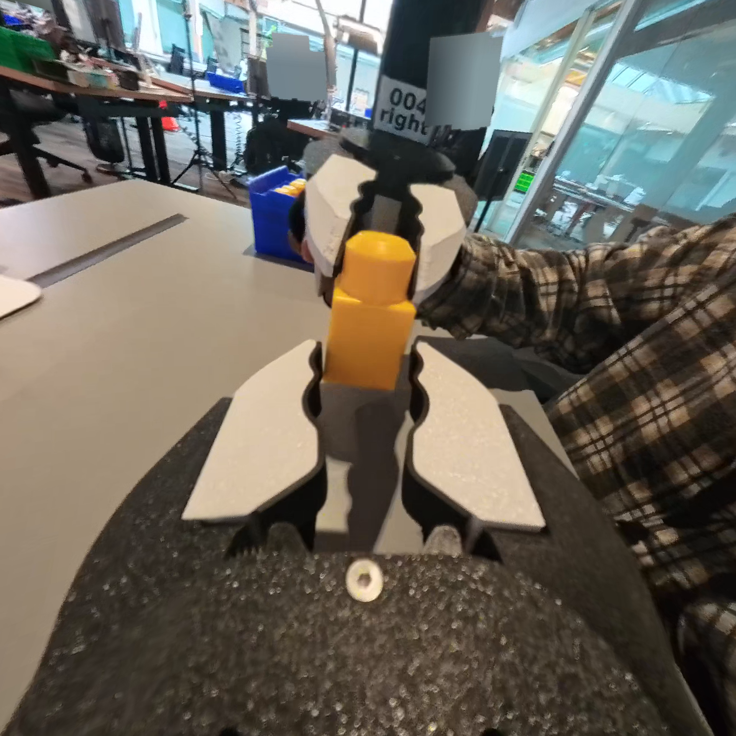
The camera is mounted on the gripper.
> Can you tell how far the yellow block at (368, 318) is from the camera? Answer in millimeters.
About 113 mm from the camera.
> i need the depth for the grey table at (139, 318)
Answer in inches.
That's 12.9 in.
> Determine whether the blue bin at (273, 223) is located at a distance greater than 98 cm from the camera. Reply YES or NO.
NO.
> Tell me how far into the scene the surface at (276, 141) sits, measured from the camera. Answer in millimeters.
About 3701 mm from the camera.
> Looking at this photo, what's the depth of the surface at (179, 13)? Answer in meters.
The surface at (179, 13) sits about 4.314 m away.
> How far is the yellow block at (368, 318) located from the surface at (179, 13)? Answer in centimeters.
~699.6 cm
